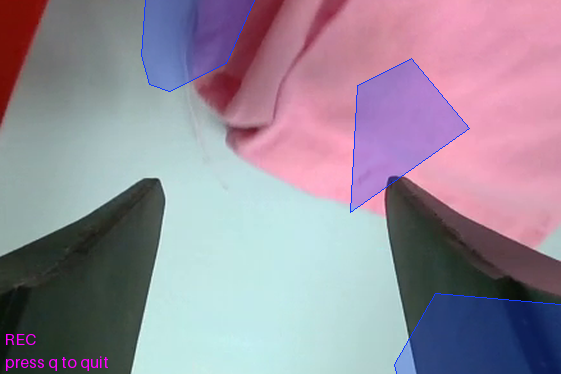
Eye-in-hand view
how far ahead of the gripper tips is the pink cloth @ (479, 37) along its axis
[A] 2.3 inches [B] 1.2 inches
A
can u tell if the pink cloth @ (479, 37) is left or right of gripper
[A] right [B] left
A
